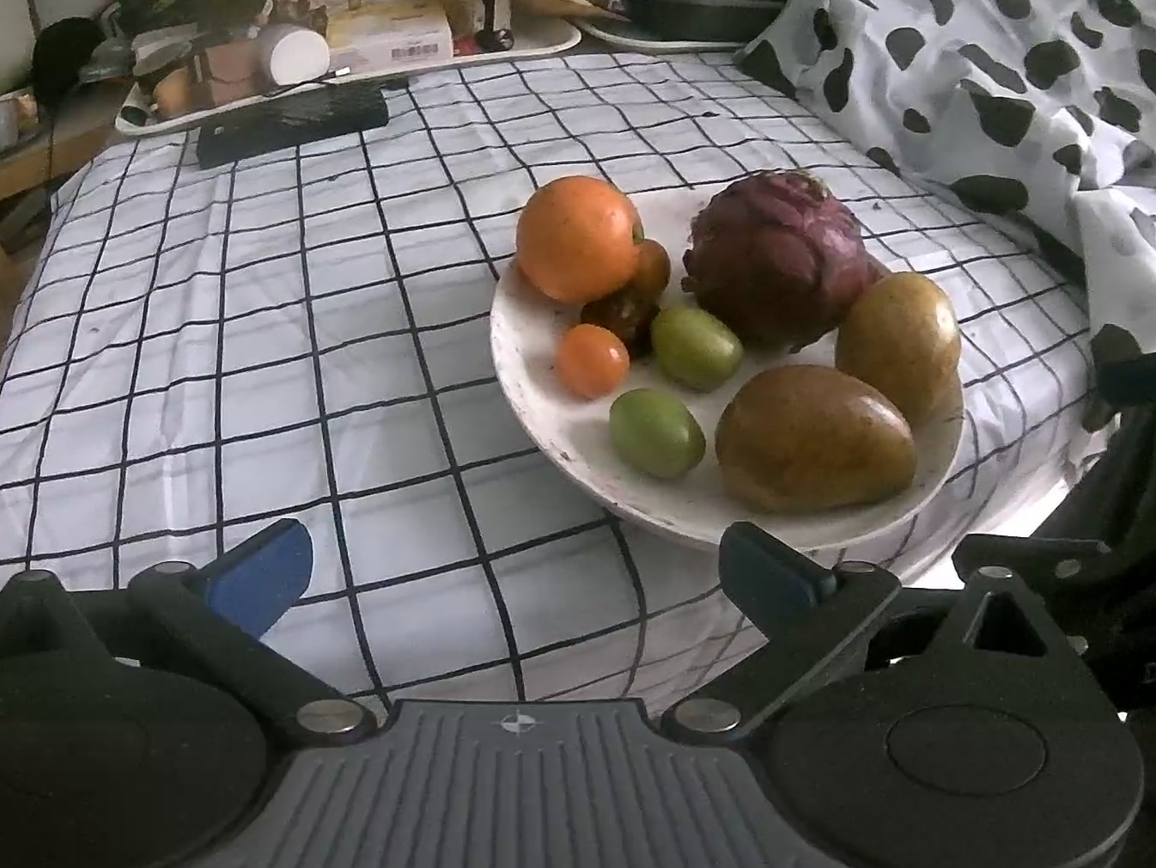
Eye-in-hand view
Q: the small orange fruit at (590, 360) how wide
A: Roughly 1 in.
Q: Please identify which of the red fruit at (776, 263) and the brown fruit at (805, 437) is nearest the camera.
A: The brown fruit, by the look of it.
Q: I want to know how far the plate at (519, 340) is from the camera.
A: About 10 in from the camera.
